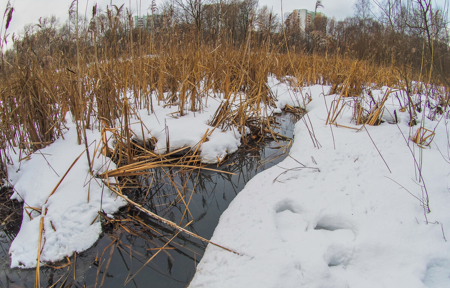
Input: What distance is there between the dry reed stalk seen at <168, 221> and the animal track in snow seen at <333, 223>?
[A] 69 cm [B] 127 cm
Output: B
